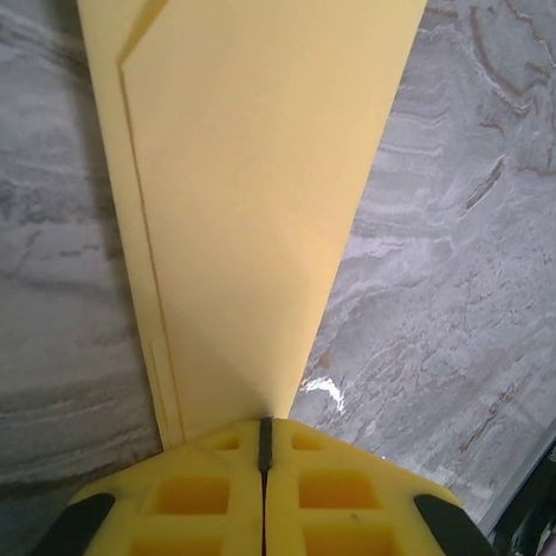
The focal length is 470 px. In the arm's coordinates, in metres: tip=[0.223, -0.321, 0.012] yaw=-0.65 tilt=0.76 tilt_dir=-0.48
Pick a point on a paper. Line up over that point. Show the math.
Paper: at (244, 99)
Going straight down, the gripper lands at: (254, 441)
Gap right in the image ≈ -0.009 m
Gap up in the image ≈ 0.065 m
Image right, in the arm's axes = (cos(yaw), sin(yaw)) = (cos(-0.65), sin(-0.65)) = (0.796, -0.605)
Image up, in the arm's axes = (-sin(yaw), cos(yaw)) = (0.605, 0.796)
Move = gap right * image right + gap up * image up = -0.009 * (0.796, -0.605) + 0.065 * (0.605, 0.796) = (0.032, 0.057) m
Target = tip + move = (0.223, -0.321) + (0.032, 0.057) = (0.255, -0.264) m
Length of the move = sqrt(0.032^2 + 0.057^2) = 0.065 m
Lined up before the move (within 0.02 m)? 0.065 >= 0.02, so no
